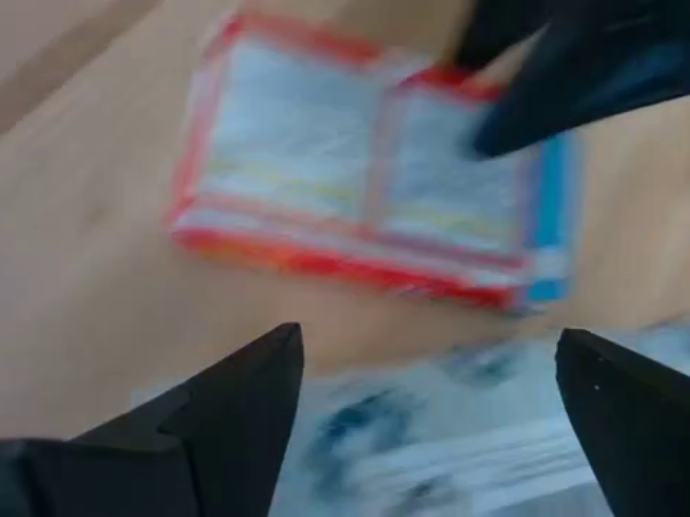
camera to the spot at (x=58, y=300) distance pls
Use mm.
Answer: 144 mm
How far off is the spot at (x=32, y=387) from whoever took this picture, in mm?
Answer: 138 mm
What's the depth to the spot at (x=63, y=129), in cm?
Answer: 15.3 cm
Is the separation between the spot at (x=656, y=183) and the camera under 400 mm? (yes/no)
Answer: Yes
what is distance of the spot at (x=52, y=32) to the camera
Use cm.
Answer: 15.7 cm
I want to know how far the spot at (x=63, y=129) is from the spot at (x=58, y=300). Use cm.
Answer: 5.3 cm
